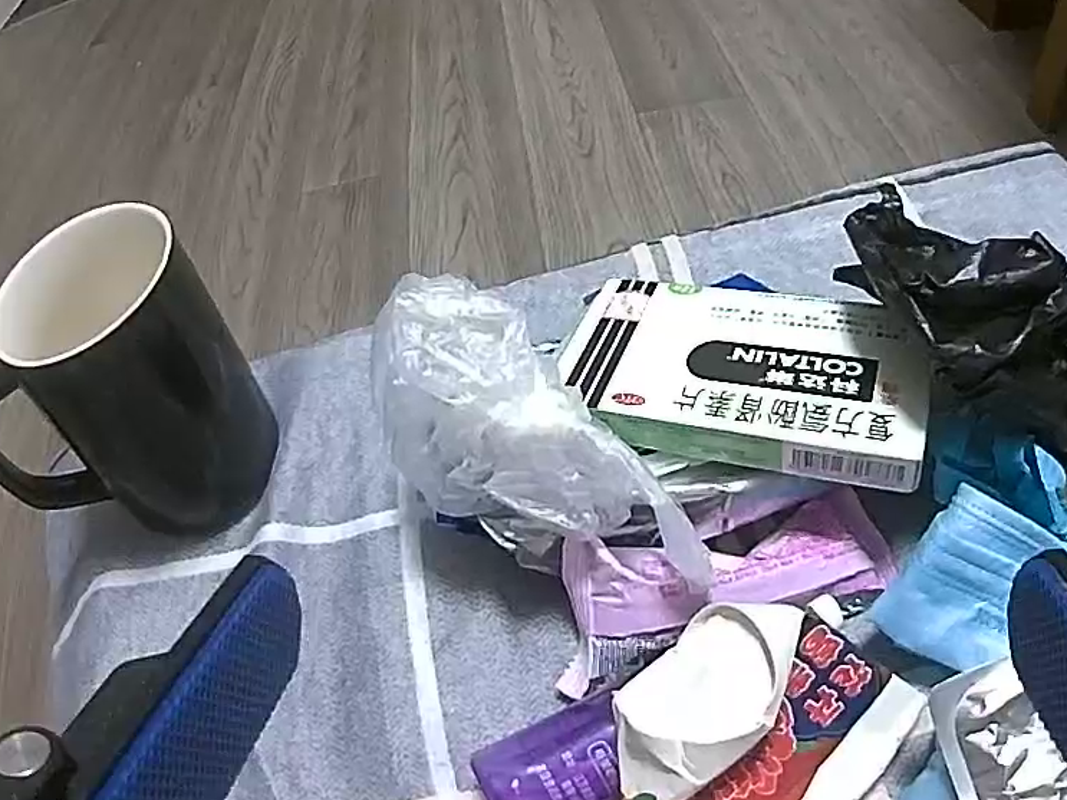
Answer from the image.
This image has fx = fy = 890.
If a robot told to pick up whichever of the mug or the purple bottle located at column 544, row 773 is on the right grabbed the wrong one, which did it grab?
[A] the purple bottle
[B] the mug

[B] the mug

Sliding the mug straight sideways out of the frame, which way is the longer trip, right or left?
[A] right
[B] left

[A] right

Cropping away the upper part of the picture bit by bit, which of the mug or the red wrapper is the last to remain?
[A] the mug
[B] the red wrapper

[B] the red wrapper

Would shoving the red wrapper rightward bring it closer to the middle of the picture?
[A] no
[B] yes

[A] no

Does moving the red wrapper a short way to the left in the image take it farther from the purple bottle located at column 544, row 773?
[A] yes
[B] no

[B] no

